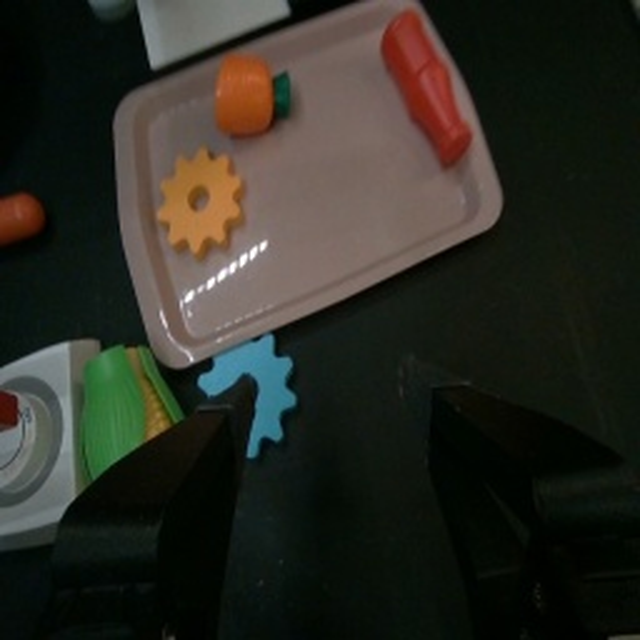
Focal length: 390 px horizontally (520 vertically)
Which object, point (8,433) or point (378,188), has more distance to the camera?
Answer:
point (378,188)
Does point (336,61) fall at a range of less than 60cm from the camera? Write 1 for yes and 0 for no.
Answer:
1
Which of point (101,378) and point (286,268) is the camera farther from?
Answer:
point (286,268)
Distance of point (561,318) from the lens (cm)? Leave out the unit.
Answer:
23.1
